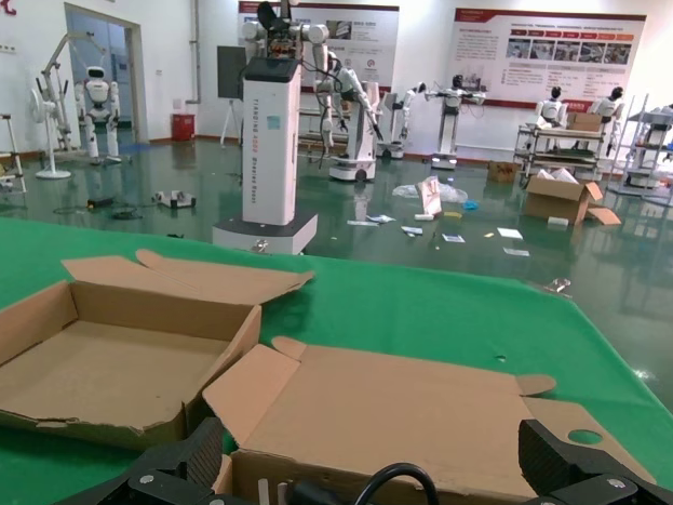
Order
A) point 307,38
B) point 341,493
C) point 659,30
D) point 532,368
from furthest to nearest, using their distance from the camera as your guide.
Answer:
point 659,30 → point 307,38 → point 532,368 → point 341,493

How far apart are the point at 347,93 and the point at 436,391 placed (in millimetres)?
5306

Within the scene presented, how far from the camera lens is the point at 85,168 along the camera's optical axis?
5.450m

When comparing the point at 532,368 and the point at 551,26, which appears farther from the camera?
the point at 551,26

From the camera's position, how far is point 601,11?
5831 millimetres

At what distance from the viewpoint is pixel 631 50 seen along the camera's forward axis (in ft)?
19.230

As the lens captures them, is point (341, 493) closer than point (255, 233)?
Yes

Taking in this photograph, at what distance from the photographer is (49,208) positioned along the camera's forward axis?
379.4 centimetres

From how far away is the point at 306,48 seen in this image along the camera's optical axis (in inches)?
112.51

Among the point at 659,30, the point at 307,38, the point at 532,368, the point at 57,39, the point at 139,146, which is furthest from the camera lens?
the point at 139,146

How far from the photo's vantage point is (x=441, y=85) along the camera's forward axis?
6.474m

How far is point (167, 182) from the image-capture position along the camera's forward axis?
4984mm

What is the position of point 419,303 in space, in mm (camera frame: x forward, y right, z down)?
(648, 127, 78)

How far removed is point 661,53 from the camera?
19.009ft

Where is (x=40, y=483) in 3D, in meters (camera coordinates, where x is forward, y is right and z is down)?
(0.311, -0.219, 0.171)

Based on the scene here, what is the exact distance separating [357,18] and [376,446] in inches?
279.60

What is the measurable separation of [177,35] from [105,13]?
1271 mm

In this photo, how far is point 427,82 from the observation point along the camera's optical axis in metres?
6.484

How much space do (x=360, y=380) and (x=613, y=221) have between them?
496.2 cm

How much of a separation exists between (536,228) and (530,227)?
0.051 metres

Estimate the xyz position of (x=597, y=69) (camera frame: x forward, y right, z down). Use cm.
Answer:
(600.3, 375.6, -262.4)

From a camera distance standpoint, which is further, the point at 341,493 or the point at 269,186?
the point at 269,186

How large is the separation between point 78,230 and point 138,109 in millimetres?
6444
